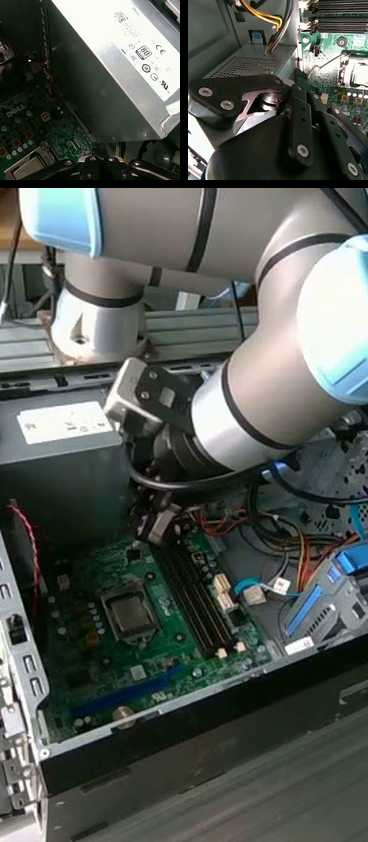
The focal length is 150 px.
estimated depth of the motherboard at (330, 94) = 22.4 centimetres
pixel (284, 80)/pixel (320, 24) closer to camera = Pixel (284, 80)
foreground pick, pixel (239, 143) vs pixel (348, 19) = Pixel (239, 143)
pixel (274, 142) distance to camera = 7.1 centimetres
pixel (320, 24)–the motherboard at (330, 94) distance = 10.8 centimetres
